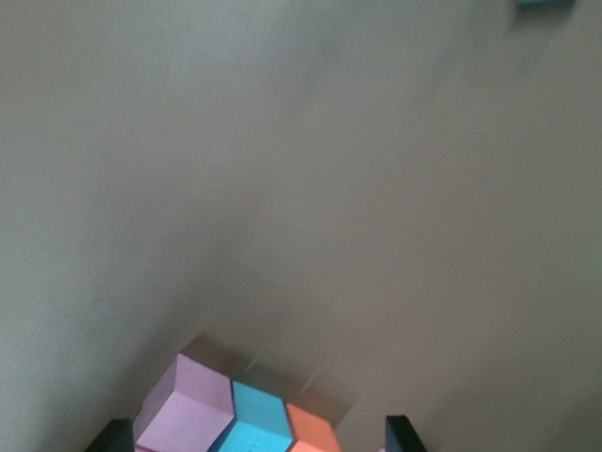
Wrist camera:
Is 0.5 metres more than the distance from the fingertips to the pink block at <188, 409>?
Yes
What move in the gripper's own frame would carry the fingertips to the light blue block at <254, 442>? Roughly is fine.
Left 0.02 metres, then down 0.12 metres, then forward 0.21 metres
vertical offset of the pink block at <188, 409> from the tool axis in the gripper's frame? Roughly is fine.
Down 0.08 metres
